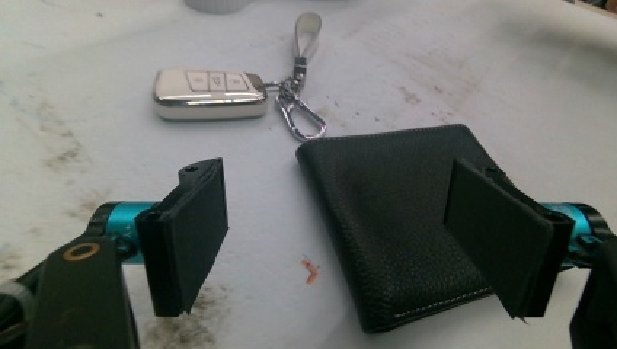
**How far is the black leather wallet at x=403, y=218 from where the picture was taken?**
Approx. 151 mm.

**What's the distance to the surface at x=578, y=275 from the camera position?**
Approx. 161 mm.

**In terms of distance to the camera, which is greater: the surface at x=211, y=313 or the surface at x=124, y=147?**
The surface at x=124, y=147.

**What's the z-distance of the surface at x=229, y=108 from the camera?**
Approx. 190 mm.

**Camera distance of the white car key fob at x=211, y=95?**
Approx. 187 mm.

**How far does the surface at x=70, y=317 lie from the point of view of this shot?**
Approx. 48 mm.

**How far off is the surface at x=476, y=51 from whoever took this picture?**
Approx. 310 mm.

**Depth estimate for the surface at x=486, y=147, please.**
Approx. 217 mm.

